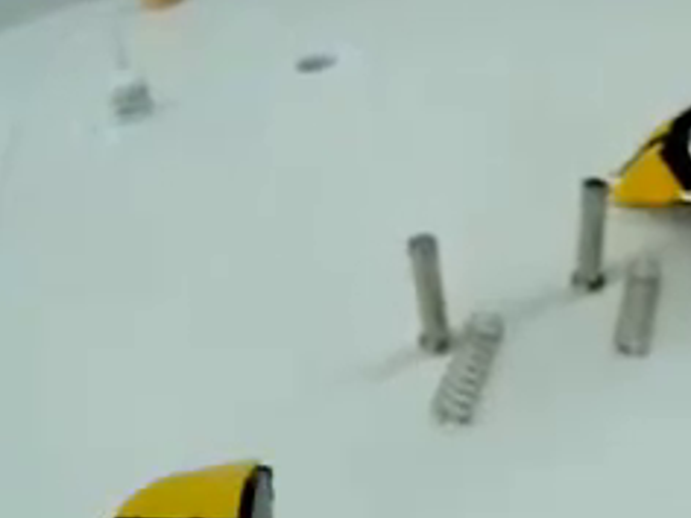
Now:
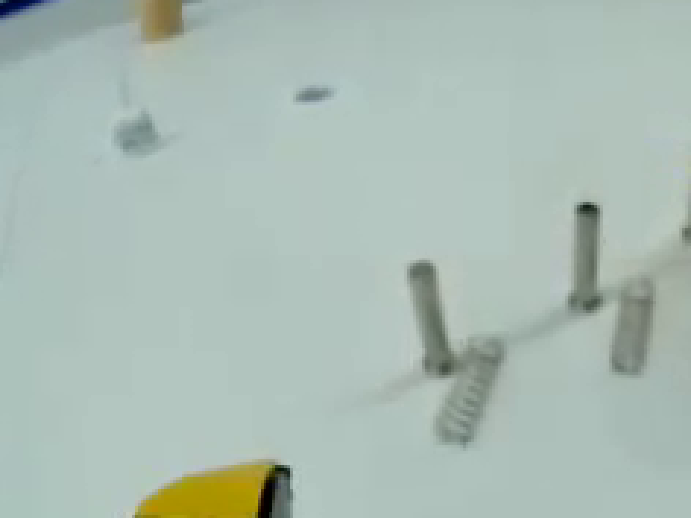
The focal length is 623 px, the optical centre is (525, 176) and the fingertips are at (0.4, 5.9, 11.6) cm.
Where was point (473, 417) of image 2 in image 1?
[471, 397]
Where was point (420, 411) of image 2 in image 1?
[417, 389]
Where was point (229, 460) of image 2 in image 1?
[213, 458]
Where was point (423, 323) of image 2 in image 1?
[422, 298]
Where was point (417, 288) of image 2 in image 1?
[417, 261]
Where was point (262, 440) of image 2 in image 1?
[253, 419]
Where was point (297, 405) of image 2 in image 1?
[290, 382]
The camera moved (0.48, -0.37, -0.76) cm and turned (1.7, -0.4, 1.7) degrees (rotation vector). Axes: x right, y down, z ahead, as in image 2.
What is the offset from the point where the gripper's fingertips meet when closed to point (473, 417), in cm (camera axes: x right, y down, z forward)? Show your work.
Same point in image 1: (471, 397)
Lens distortion: small
With the camera's turn undone = (471, 397) rotated by (-1.7, 0.4, -1.7) degrees = (482, 419)
Shift in x = 482 - 473 = 9 px, too small to triangulate
Depth ≈ 25.0 cm
Right of the camera ≈ -2.2 cm
Down from the camera ≈ 10.2 cm
Offset = (right, down, depth) - fingertips = (-2.2, 10.2, 25.0) - (0.4, 5.9, 11.6) = (-2.6, 4.3, 13.4) cm
Between the fingers? no
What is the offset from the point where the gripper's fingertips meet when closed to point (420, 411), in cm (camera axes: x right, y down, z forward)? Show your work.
Same point in image 1: (417, 389)
Lens distortion: too large to triangulate
Depth ≈ 25.5 cm
Right of the camera ≈ -4.6 cm
Down from the camera ≈ 10.2 cm
Offset = (right, down, depth) - fingertips = (-4.6, 10.2, 25.5) - (0.4, 5.9, 11.6) = (-5.0, 4.3, 13.9) cm
Between the fingers? no
